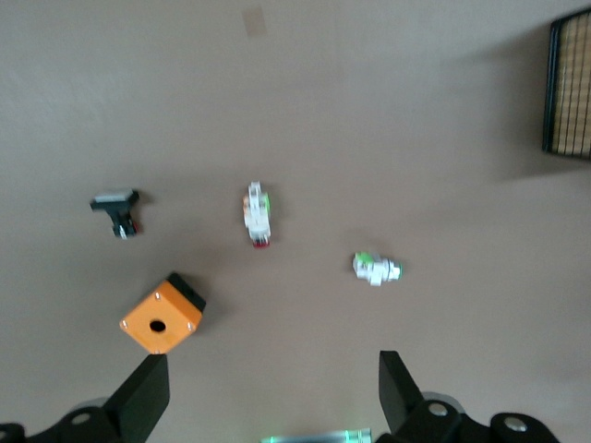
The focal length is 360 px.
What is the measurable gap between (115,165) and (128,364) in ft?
1.056

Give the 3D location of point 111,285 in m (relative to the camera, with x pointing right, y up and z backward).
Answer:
(-0.276, -0.089, -0.526)

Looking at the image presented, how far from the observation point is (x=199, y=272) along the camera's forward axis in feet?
1.711

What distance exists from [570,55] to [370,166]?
0.871 feet

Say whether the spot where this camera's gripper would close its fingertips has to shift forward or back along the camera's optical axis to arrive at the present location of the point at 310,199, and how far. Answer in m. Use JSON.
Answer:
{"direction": "forward", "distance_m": 0.324}

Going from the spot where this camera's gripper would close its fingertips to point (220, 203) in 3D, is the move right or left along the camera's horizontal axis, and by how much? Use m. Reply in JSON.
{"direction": "left", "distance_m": 0.096}

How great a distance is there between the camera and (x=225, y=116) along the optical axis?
17.71 inches

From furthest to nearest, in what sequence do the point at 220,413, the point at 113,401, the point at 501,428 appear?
1. the point at 220,413
2. the point at 113,401
3. the point at 501,428

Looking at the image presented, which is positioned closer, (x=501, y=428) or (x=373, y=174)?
(x=501, y=428)

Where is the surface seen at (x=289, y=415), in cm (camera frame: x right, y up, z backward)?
(-1.5, -32.9, -61.5)

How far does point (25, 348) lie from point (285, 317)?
41.4 cm

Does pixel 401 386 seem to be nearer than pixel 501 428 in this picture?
No

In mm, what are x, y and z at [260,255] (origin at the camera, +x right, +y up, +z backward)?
(-54, -43, -513)

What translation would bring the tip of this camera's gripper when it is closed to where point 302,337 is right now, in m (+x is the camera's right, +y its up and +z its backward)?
(0.017, -0.113, -0.397)

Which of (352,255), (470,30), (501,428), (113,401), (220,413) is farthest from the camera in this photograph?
(220,413)

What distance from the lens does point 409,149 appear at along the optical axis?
0.467 meters

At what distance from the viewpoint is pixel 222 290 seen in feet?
1.744

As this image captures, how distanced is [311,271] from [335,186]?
0.427 ft

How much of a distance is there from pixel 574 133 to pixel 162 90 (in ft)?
1.694

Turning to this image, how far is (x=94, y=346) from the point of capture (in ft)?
1.838

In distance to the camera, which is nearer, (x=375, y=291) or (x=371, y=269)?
(x=371, y=269)

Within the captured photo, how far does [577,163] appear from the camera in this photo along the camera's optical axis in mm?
476

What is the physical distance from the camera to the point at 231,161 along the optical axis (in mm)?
468

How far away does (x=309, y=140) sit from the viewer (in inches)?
18.18

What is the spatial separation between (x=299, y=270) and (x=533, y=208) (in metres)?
0.340

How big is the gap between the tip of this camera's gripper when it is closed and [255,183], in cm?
33.9

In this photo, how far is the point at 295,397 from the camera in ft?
1.972
